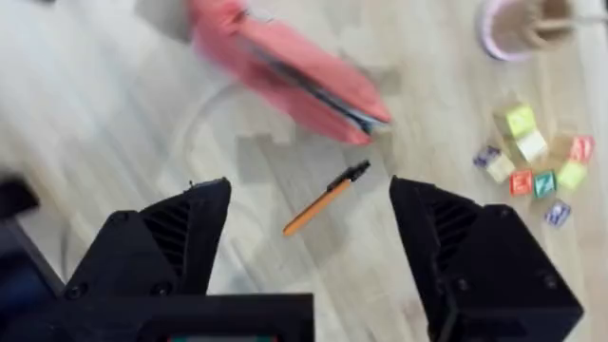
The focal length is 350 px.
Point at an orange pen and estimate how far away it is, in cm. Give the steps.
Location: (323, 199)
Edge pixels: (283, 234), (367, 160)
Size in the image = sqrt((367 - 283)^2 + (234 - 160)^2) = 112 px
Physical size ≈ 14.5 cm
Depth = focal length * physical size / size in the image = 350 * 14.5 / 112 = 45.3 cm
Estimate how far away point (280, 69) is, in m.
0.32
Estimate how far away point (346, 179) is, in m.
0.44
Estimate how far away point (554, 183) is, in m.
0.44
